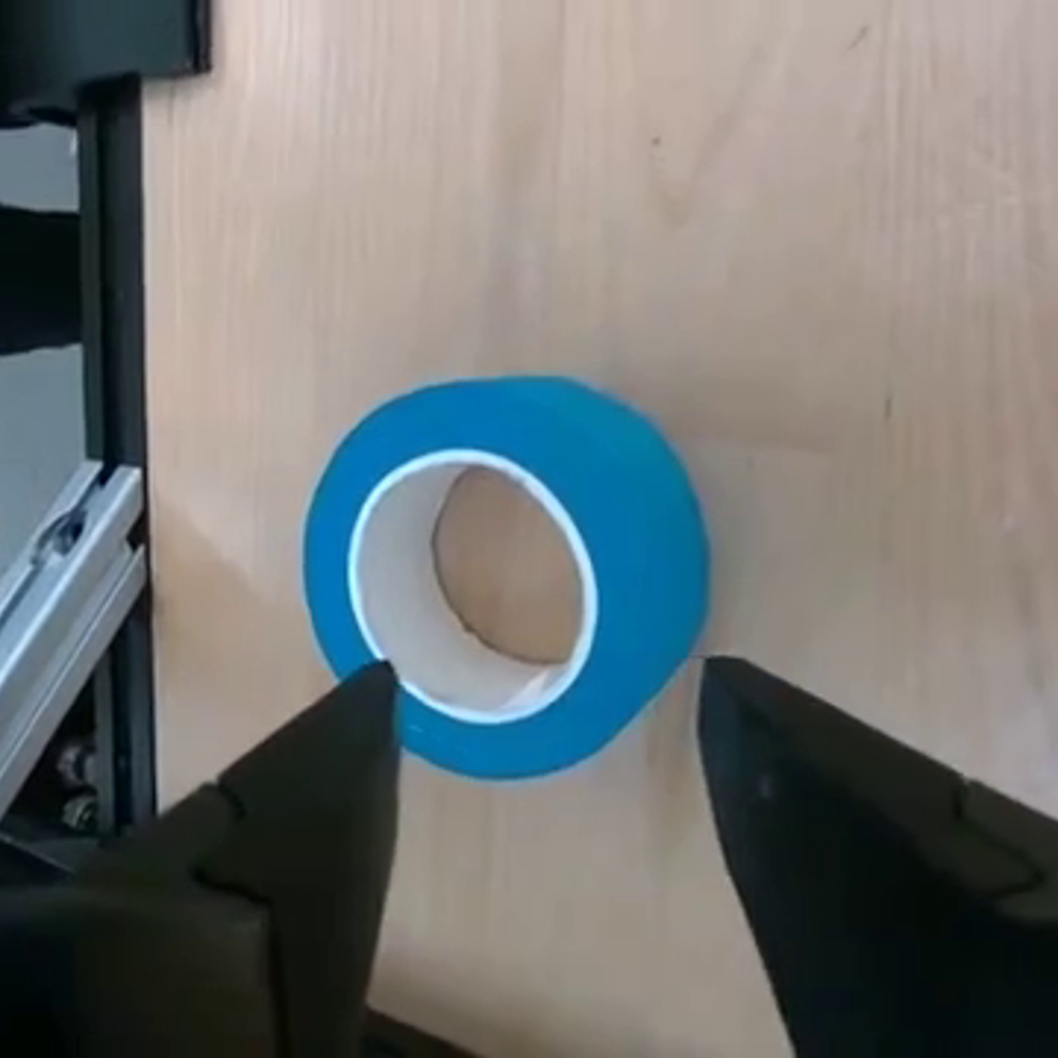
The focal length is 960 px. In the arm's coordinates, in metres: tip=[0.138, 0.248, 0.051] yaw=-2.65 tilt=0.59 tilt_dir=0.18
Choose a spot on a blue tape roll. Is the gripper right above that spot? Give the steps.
Blue tape roll: at (512, 574)
Where the gripper would land: (646, 634)
Offset right in the image ≈ -0.033 m
Offset up in the image ≈ 0.000 m
Image right, in the arm's axes = (cos(yaw), sin(yaw)) = (cos(-2.65), sin(-2.65)) = (-0.882, -0.472)
Image up, in the arm's axes = (-sin(yaw), cos(yaw)) = (0.472, -0.882)
Move = offset right * image right + offset up * image up = -0.033 * (-0.882, -0.472) + 0.000 * (0.472, -0.882) = (0.029, 0.016) m
New position = tip + move = (0.138, 0.248) + (0.029, 0.016) = (0.167, 0.264) m
Length of the move = sqrt(0.029^2 + 0.016^2) = 0.033 m
Lined up (within 0.02 m)? 0.033 >= 0.02, so no
